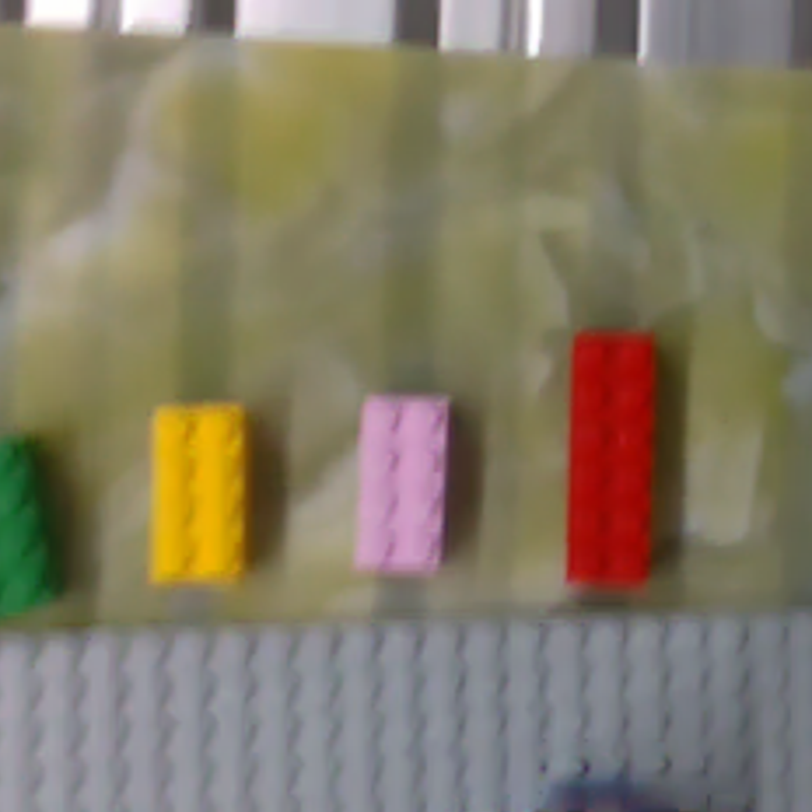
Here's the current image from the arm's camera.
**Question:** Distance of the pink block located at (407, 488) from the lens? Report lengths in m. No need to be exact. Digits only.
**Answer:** 0.30

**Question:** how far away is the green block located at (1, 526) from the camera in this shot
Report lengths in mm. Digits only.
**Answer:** 290

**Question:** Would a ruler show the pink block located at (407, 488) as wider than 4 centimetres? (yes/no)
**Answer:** no

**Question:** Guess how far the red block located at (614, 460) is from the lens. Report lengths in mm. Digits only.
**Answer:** 298

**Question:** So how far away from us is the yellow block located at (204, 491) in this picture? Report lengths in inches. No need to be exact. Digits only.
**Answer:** 12

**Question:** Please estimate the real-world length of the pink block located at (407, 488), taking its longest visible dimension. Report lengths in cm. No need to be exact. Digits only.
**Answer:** 3

